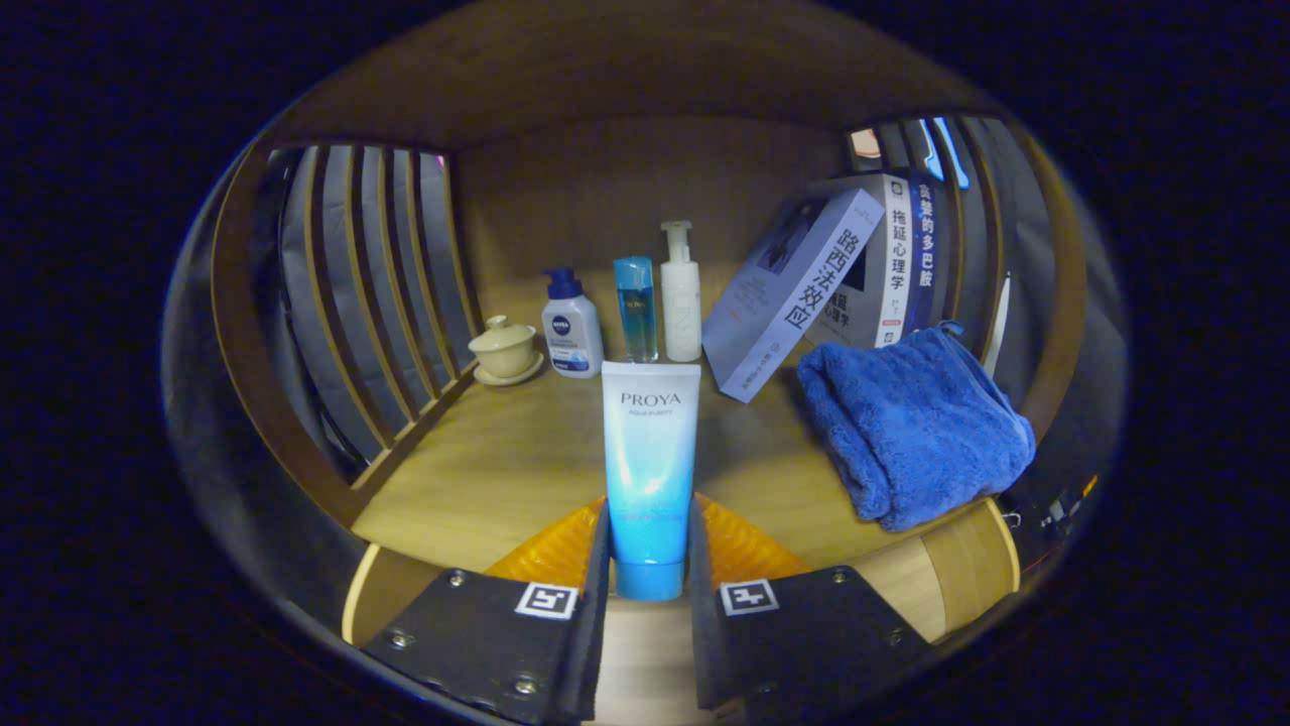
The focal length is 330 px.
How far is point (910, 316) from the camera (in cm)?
24.6
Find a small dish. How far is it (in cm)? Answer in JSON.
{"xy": [486, 376], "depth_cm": 34.9}
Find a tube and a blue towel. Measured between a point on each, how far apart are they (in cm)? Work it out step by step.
Tube: at (651, 389), depth ≈ 12.3 cm
Blue towel: at (929, 437), depth ≈ 13.9 cm
Gap in the image plane ≈ 16.8 cm
Depth gap = 13.9 - 12.3 = 1.6 cm
Total distance = √(gap in the image plane² + depth gap²) = √(16.8² + 1.6²) = 16.9 cm
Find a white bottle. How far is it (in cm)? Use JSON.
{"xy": [570, 321], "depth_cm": 32.9}
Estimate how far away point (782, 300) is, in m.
0.255
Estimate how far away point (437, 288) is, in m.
0.329
